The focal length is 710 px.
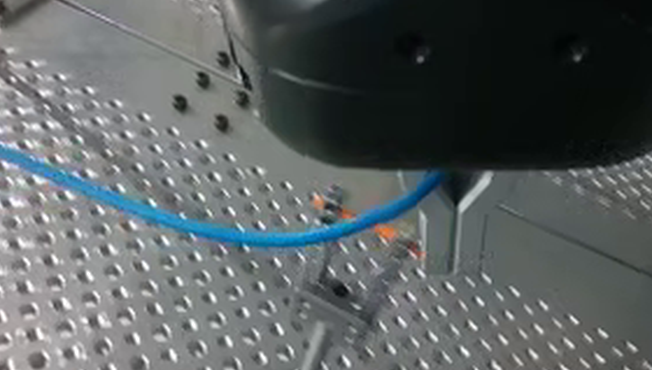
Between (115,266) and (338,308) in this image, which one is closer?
(338,308)

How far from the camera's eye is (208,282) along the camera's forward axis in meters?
0.40

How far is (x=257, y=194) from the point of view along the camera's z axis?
0.45 metres

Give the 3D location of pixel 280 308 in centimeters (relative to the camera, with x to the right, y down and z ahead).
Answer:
(-2.5, 6.9, 39.7)

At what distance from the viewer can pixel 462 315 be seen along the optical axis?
421mm

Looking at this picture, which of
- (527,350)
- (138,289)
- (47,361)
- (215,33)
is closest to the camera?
(47,361)

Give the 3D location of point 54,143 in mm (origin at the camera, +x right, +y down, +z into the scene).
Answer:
(-162, -25, 449)

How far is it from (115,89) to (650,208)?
1.311ft

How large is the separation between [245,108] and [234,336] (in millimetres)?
184

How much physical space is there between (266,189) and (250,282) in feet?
0.25

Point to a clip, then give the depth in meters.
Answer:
(341, 289), 0.263 meters

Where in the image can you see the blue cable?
(126,205)

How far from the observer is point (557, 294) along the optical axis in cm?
44.9

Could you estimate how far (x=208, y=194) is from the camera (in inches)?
17.47

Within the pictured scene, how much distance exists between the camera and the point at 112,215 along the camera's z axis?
418mm

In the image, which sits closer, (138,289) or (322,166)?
(138,289)

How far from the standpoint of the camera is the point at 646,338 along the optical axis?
0.44 metres

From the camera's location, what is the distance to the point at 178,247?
1.347 feet

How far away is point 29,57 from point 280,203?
194 millimetres
